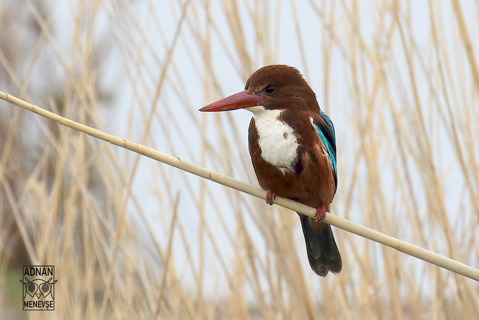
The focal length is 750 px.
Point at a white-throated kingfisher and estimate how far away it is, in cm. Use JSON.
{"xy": [291, 151], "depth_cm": 74.6}
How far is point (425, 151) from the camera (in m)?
0.877
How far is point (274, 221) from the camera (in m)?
0.893
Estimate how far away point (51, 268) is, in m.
1.013
